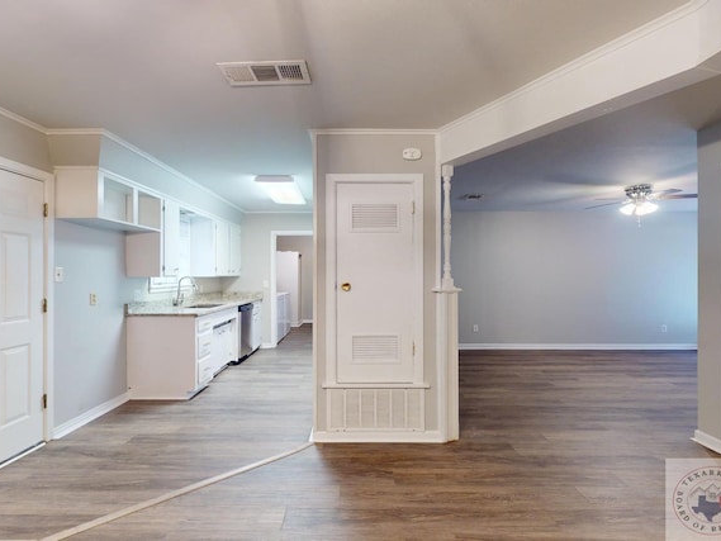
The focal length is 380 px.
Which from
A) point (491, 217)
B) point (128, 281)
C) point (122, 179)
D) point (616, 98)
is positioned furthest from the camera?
point (491, 217)

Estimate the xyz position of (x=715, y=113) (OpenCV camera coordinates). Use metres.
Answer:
(2.47, -1.10, 2.68)

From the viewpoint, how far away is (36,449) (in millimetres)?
2770

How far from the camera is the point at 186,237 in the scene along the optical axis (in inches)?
193

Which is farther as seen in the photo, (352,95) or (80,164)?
(80,164)

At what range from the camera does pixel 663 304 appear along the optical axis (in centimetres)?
656

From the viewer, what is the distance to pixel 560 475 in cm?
251

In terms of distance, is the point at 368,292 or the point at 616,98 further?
the point at 368,292

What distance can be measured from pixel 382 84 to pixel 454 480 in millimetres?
2475

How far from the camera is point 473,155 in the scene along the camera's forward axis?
107 inches

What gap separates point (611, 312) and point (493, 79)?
236 inches

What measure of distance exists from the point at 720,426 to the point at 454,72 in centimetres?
319

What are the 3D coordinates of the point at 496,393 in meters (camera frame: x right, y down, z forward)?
(1.52, 1.38, 4.26)

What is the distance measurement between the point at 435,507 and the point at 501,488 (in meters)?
0.49

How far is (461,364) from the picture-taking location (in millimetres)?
5628

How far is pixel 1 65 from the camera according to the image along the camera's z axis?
76.4 inches

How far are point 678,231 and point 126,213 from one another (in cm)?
827

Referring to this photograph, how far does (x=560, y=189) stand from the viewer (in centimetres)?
500

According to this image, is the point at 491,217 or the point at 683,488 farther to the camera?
the point at 491,217

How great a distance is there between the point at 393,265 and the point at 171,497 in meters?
2.09

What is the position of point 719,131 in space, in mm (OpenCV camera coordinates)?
(2644, -1028, 2840)

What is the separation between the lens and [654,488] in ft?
7.75

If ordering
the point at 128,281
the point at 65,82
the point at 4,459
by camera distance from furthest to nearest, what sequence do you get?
the point at 128,281 → the point at 4,459 → the point at 65,82
